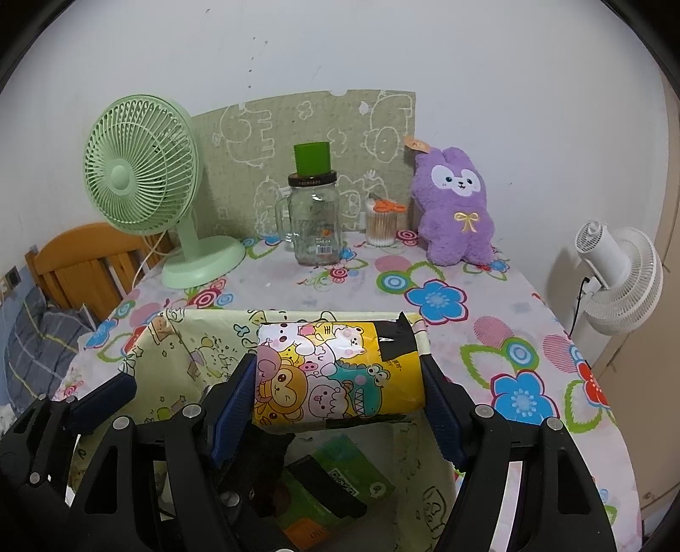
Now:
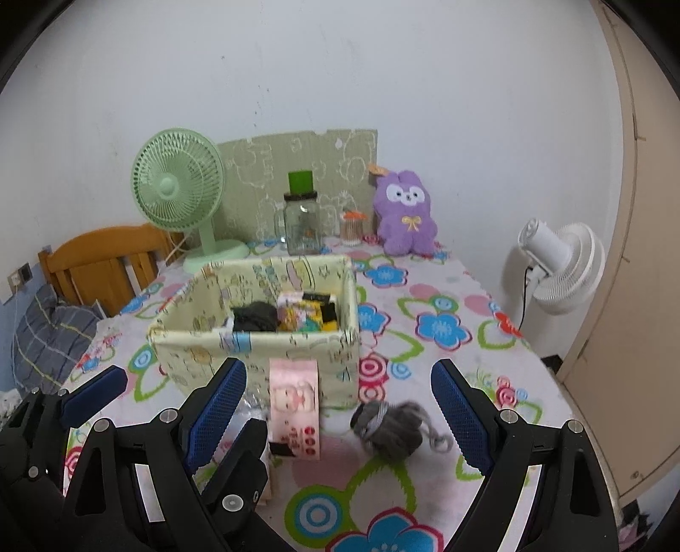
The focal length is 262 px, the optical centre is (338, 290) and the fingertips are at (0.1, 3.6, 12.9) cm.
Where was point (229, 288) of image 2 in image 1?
[201, 352]
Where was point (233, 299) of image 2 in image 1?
[210, 367]
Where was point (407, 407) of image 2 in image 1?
out of view
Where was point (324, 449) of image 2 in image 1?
out of view
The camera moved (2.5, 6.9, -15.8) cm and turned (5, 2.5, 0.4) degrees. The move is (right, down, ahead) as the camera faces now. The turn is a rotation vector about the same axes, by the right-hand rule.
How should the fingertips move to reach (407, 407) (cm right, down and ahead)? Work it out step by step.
In image 1: out of view, so can't triangulate
Estimated depth ≈ 20.6 cm
Right of the camera ≈ 6.0 cm
Down from the camera ≈ 10.1 cm
From the fingertips = (right, down, depth) - fingertips = (6.0, 10.1, 20.6) - (0.1, 3.6, 12.9) = (5.9, 6.5, 7.7) cm
Would closing now pinch that exact spot? no
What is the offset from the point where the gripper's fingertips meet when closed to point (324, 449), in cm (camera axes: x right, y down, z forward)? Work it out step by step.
In image 1: out of view, so can't triangulate
Estimated depth ≈ 20.2 cm
Right of the camera ≈ -1.3 cm
Down from the camera ≈ 14.1 cm
From the fingertips = (right, down, depth) - fingertips = (-1.3, 14.1, 20.2) - (0.1, 3.6, 12.9) = (-1.4, 10.5, 7.3) cm
Would closing now pinch that exact spot? no
